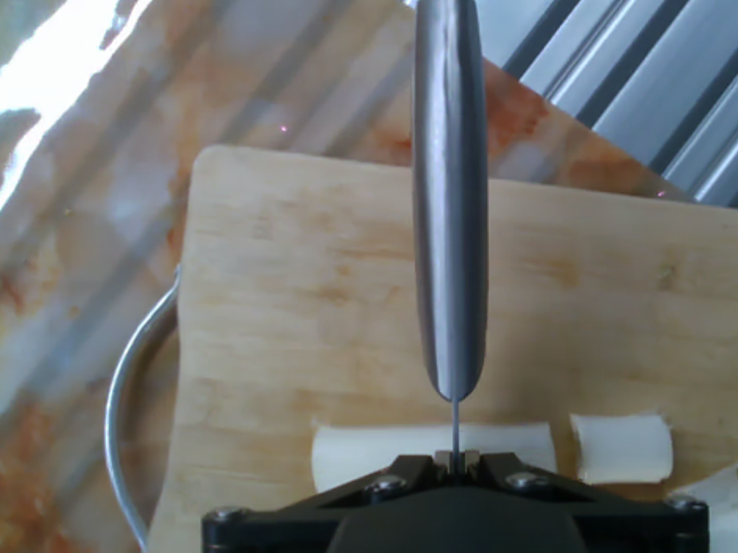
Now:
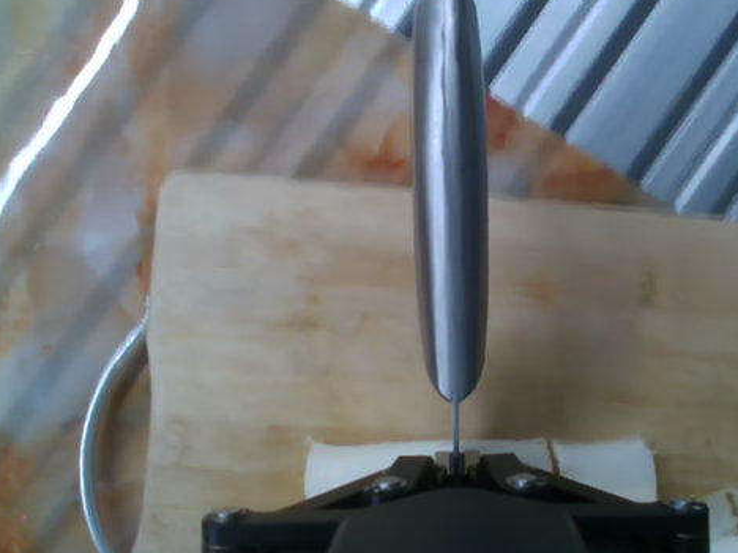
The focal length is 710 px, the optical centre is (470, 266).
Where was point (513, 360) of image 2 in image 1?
[535, 338]
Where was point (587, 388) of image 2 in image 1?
[605, 368]
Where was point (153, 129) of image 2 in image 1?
[189, 100]
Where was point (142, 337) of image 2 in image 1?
[172, 302]
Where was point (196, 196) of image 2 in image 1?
[232, 166]
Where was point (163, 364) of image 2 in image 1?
[192, 328]
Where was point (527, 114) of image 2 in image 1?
[555, 103]
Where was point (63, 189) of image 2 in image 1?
[98, 155]
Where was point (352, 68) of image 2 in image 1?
[387, 49]
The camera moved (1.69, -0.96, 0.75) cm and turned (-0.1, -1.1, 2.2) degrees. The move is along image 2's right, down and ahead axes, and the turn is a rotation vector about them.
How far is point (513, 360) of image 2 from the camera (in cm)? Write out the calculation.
Match in image 1: (535, 338)
Lens distortion: small
With the camera's turn undone = (535, 338) rotated by (0.1, 1.1, -2.2) degrees = (551, 334)
Parallax in x = 551 - 513 = 38 px
Pixels from centre = 551 - 470 = 81 px
Depth = (focal length * move right - pixels from centre * move ahead) / parallax = (710 * 1.69 - 81 * 0.75) / 38 = (1199.9 - 60.75) / 38 = 1139.15 / 38 = 30.0 cm
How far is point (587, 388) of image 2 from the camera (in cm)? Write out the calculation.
Match in image 1: (605, 368)
Lens distortion: small
With the camera's turn undone = (605, 368) rotated by (0.1, 1.1, -2.2) degrees = (623, 362)
Parallax in x = 623 - 587 = 36 px
Pixels from centre = 623 - 470 = 153 px
Depth = (focal length * move right - pixels from centre * move ahead) / parallax = (710 * 1.69 - 153 * 0.75) / 36 = (1199.9 - 114.75) / 36 = 1085.15 / 36 = 30.1 cm
